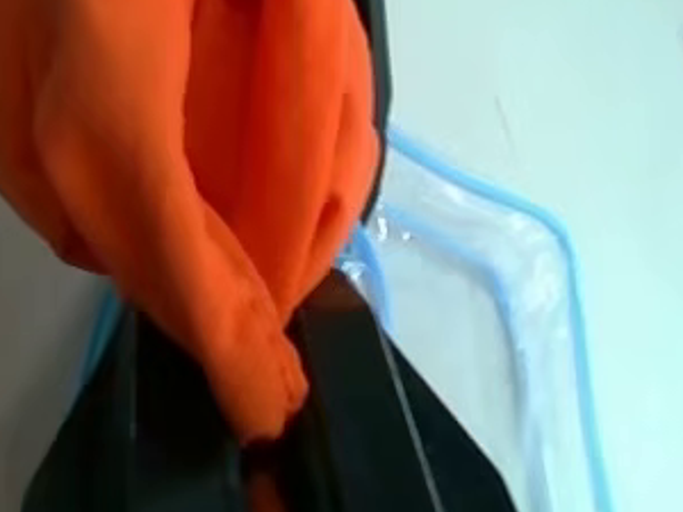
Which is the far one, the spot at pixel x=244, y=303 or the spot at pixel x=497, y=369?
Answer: the spot at pixel x=497, y=369
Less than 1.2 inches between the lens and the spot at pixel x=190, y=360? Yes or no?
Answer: no
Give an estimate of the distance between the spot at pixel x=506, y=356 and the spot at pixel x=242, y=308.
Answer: 10.7 inches
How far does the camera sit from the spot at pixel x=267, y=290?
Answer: 2.7 inches
